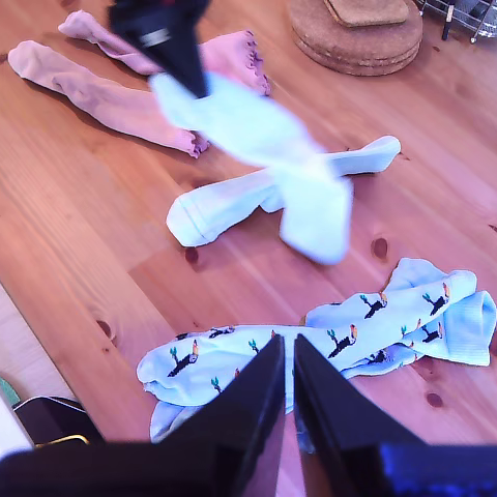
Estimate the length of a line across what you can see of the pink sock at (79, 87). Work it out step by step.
True size ≈ 24.1 cm
Edges: (8, 56), (207, 144)
Size in pixels = √((207 − 8)² + (144 − 56)²) = 218 px
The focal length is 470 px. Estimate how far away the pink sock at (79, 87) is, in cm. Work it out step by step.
Depth = focal length × true size ÷ size in pixels = 470 × 24.1 ÷ 218 = 52.0 cm
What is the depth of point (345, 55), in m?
0.58
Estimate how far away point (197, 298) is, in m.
0.41
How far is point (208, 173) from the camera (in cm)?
48.4
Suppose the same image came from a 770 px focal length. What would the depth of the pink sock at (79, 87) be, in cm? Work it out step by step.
Depth = focal length × true size ÷ size in pixels = 770 × 24.1 ÷ 218 = 85.1 cm
